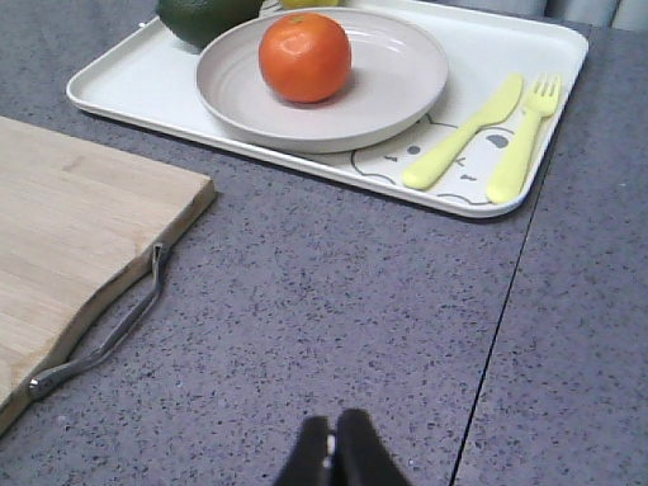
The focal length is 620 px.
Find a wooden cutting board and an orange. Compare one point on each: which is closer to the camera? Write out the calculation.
Wooden cutting board: pixel (48, 221), depth ≈ 39.8 cm
Orange: pixel (304, 50), depth ≈ 45.7 cm
Comparison: 39.8 < 45.7
Answer: wooden cutting board
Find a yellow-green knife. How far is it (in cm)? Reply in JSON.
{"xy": [420, 177], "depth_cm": 42.6}
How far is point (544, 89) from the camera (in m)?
0.49
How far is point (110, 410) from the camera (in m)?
0.32
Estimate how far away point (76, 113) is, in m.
0.51
